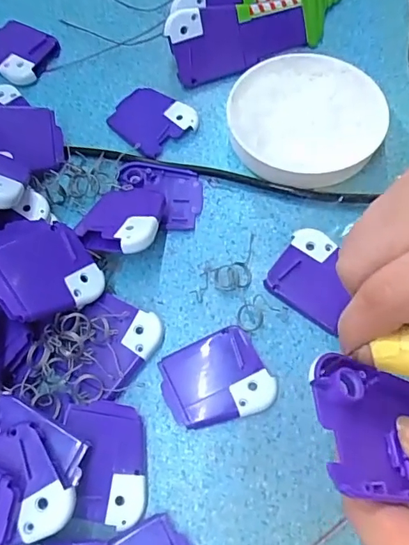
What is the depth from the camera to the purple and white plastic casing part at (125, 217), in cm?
30.8
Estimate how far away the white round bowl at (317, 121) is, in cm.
33.5
